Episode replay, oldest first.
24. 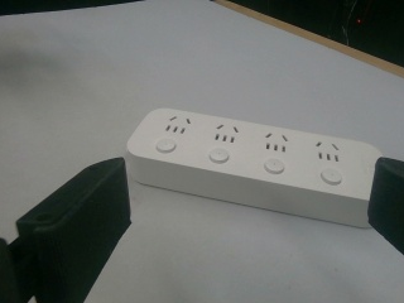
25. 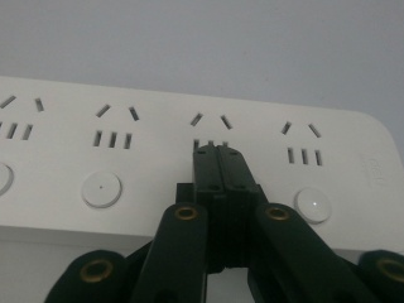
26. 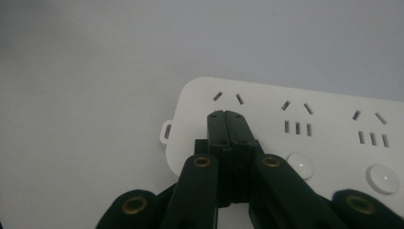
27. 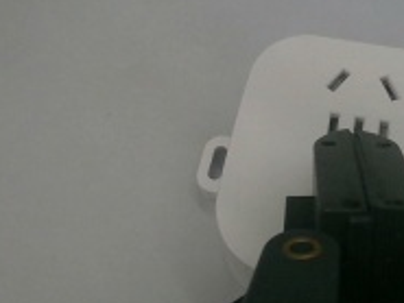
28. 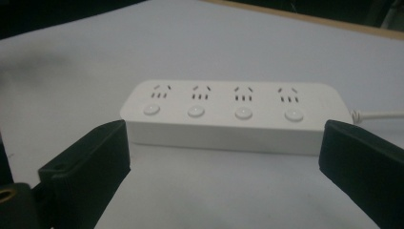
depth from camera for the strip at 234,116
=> Depth: 18.0cm.
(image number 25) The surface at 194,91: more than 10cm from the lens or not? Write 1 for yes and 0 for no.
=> 1
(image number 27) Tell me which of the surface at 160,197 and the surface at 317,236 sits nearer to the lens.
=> Pretty sure it's the surface at 317,236.
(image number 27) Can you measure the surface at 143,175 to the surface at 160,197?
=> Just about 0.9cm.
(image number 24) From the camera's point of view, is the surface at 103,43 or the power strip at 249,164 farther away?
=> The surface at 103,43 is farther.
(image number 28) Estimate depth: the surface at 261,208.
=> Approximately 15.1cm.
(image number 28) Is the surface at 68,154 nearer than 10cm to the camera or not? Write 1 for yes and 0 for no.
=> 1
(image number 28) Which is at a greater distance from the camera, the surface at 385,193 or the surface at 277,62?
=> The farther one is the surface at 277,62.
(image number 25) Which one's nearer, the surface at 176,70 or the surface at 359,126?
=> The surface at 359,126.
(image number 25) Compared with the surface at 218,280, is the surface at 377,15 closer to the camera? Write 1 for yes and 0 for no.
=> 0
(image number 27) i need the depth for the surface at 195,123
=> About 15.7cm.
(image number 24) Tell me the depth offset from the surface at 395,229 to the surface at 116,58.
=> 32.2cm more distance.
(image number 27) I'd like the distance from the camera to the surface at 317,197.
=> The camera is 7.6cm from the surface at 317,197.
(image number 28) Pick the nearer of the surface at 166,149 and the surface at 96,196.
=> The closer one is the surface at 96,196.
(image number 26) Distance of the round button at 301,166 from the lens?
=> Its depth is about 10.9cm.
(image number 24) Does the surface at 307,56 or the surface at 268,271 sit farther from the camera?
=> The surface at 307,56, by depth.
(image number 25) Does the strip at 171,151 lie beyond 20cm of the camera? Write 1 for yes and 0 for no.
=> 0
